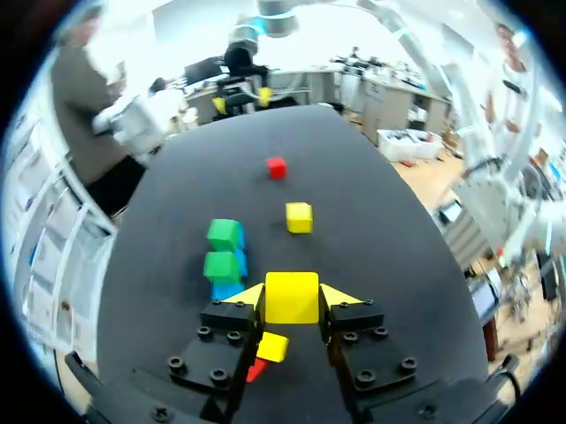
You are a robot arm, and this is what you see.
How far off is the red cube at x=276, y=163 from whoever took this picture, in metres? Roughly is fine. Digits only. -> 0.35
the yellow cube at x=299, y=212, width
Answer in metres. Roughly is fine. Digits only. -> 0.04
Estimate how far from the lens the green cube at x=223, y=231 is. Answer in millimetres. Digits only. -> 216
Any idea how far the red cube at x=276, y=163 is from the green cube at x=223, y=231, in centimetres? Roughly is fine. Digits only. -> 18
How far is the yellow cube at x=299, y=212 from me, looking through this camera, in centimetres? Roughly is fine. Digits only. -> 27
